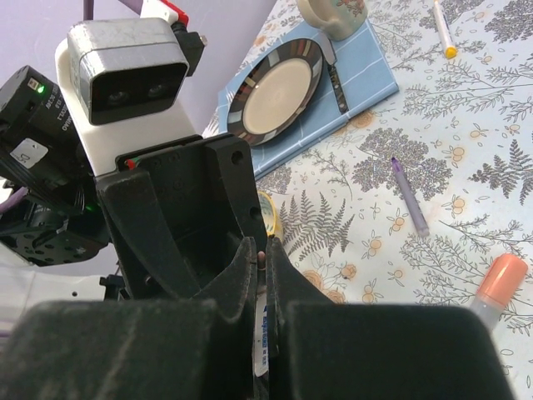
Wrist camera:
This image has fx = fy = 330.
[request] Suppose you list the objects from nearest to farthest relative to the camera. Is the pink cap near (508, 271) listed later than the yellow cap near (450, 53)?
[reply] no
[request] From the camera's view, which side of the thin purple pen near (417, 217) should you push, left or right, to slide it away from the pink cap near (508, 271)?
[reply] right
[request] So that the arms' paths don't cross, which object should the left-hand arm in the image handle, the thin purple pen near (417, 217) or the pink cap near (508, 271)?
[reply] the thin purple pen
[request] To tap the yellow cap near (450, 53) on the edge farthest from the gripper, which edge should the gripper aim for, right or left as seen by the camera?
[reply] right
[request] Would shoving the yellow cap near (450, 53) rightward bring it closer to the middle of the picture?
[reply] no
